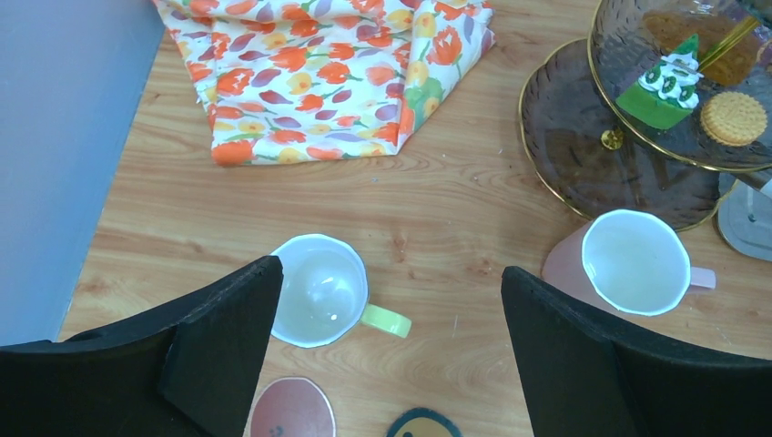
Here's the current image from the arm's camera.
(1) If this image were rotated 180 degrees, which side of the green cake would the gripper be on, right or left?
A. left
B. right
Solution: B
(2) From the wrist camera's view, if the gripper slides right, is it moving toward or away from the yellow-green mug?
A. away from
B. toward
Solution: A
(3) With scissors working down from the picture's top, which of the green cake or the yellow-green mug do they reach first?
A. the yellow-green mug
B. the green cake
Solution: B
(4) Put a dot at the midpoint of the green cake and the yellow-green mug: is the green cake to the dot's left or right?
A. right
B. left
Solution: A
(5) If the gripper ignored the item closer to the image's top edge, which of the yellow-green mug or the green cake would it pick?
A. the yellow-green mug
B. the green cake
Solution: A
